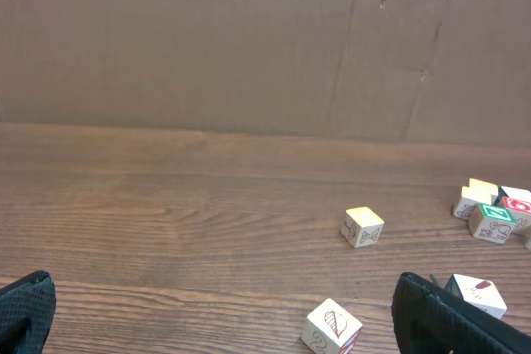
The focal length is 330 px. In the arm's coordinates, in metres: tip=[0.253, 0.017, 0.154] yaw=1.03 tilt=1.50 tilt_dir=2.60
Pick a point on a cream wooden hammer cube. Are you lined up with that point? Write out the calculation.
Cream wooden hammer cube: pixel (361, 228)
Spot straight below the gripper: below the image
Offset right in the image ≈ 0.155 m
Offset up in the image ≈ 0.200 m
Image right, in the arm's axes = (cos(yaw), sin(yaw)) = (cos(1.03), sin(1.03)) = (0.515, 0.857)
Image up, in the arm's axes = (-sin(yaw), cos(yaw)) = (-0.857, 0.515)
Move = offset right * image right + offset up * image up = 0.155 * (0.515, 0.857) + 0.200 * (-0.857, 0.515) = (-0.092, 0.236) m
Target = tip + move = (0.253, 0.017) + (-0.092, 0.236) = (0.161, 0.253) m
Distance to move = sqrt((-0.092)^2 + 0.236^2) = 0.253 m
Lined up (within 0.02 m)? 0.253 >= 0.02, so no
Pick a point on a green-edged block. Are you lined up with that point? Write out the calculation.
Green-edged block: pixel (499, 213)
Spot straight below the gripper: below the image
Offset right in the image ≈ 0.321 m
Offset up in the image ≈ 0.227 m
Image right, in the arm's axes = (cos(yaw), sin(yaw)) = (cos(1.03), sin(1.03)) = (0.515, 0.857)
Image up, in the arm's axes = (-sin(yaw), cos(yaw)) = (-0.857, 0.515)
Move = offset right * image right + offset up * image up = 0.321 * (0.515, 0.857) + 0.227 * (-0.857, 0.515) = (-0.029, 0.392) m
Target = tip + move = (0.253, 0.017) + (-0.029, 0.392) = (0.224, 0.409) m
Distance to move = sqrt((-0.029)^2 + 0.392^2) = 0.393 m
Lined up (within 0.02 m)? 0.393 >= 0.02, so no
